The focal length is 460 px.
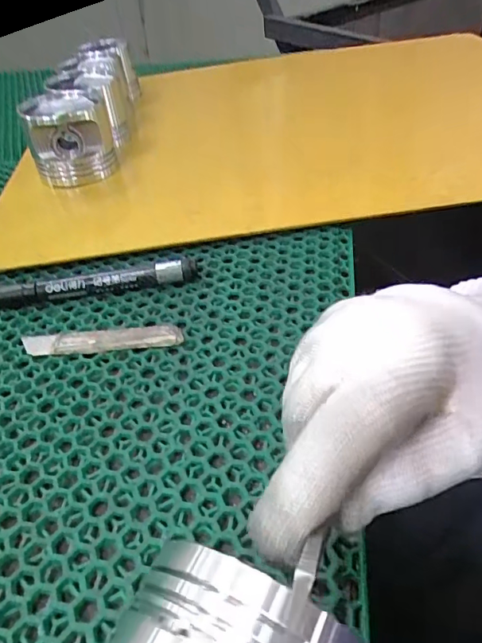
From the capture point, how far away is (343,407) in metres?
0.134

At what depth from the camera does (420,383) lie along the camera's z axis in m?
0.137

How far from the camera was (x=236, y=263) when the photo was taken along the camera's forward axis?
346 millimetres

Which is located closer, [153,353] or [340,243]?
[153,353]

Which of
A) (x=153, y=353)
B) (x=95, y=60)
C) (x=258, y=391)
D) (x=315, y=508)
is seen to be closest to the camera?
(x=315, y=508)

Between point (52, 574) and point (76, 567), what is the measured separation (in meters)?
0.011

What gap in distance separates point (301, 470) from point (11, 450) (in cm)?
18.1

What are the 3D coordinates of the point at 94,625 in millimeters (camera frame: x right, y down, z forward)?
(-59, 122, 184)

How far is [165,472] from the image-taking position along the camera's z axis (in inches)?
9.04

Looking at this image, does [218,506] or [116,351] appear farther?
[116,351]

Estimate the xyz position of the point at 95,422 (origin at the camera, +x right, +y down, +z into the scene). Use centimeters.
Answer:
(-8.1, 5.6, 25.5)

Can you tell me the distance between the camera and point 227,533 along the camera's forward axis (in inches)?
8.11

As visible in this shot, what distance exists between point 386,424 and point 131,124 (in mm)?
564

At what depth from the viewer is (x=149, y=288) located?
0.330 metres

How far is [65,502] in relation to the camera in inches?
8.77

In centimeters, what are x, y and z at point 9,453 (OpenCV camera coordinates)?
(-12.2, 7.0, 24.2)

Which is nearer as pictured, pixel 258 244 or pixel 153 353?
pixel 153 353

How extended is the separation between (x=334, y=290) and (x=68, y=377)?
0.595 ft

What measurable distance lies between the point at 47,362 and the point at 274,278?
0.161 meters

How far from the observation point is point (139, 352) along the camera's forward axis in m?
0.289

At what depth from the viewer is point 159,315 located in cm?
31.1

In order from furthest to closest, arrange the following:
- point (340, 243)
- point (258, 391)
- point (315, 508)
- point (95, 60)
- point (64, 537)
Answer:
point (95, 60)
point (340, 243)
point (258, 391)
point (64, 537)
point (315, 508)

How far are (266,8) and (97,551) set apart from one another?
1.086 meters
